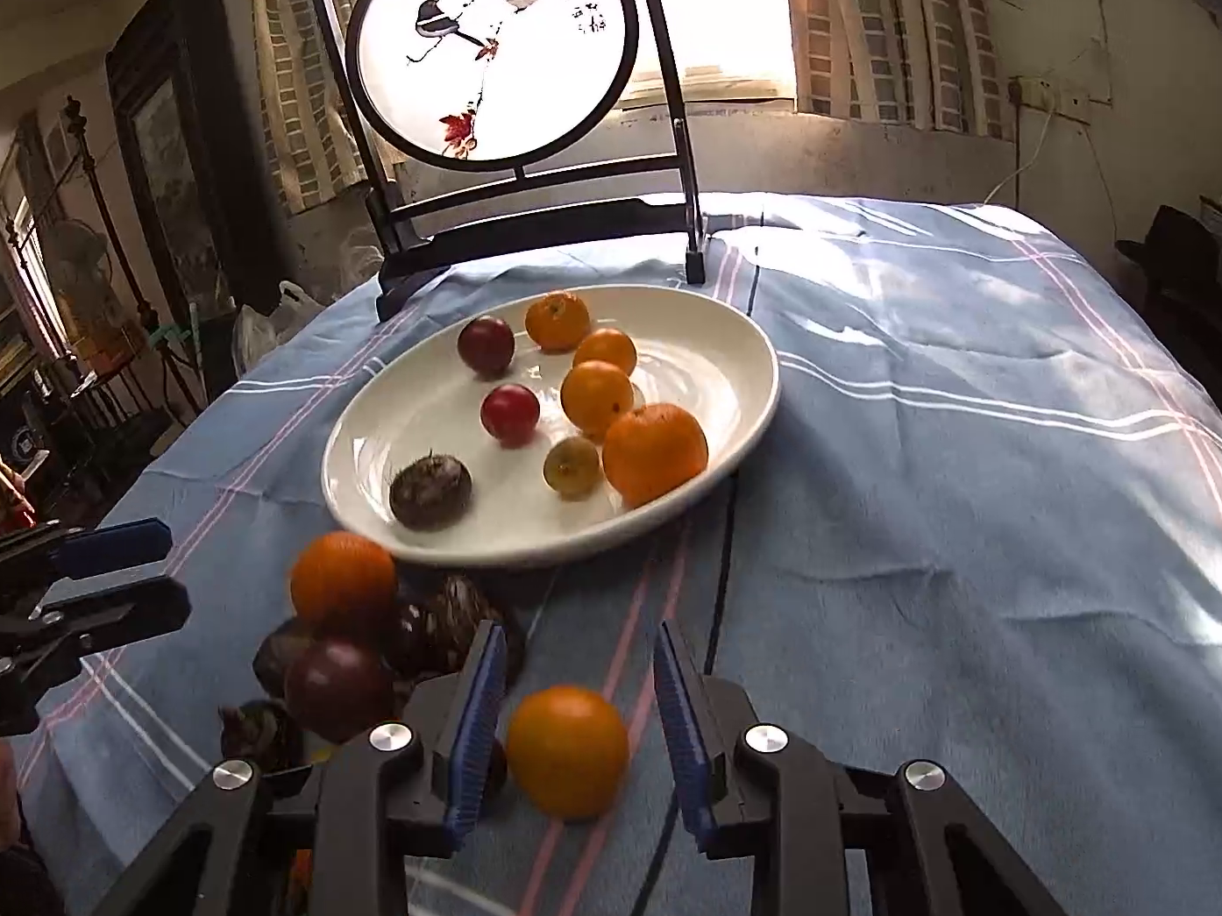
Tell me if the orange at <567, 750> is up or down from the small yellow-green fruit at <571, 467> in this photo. Down.
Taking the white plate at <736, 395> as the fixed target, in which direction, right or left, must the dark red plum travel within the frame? Right.
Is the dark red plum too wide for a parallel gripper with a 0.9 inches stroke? Yes.
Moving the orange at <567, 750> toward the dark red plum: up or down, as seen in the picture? Up.
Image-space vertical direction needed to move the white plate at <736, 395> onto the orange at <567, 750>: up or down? Down.
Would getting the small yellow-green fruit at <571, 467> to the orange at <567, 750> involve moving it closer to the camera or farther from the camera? Closer.
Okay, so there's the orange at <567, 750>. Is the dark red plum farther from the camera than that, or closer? Farther.
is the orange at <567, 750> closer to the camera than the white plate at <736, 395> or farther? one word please Closer.
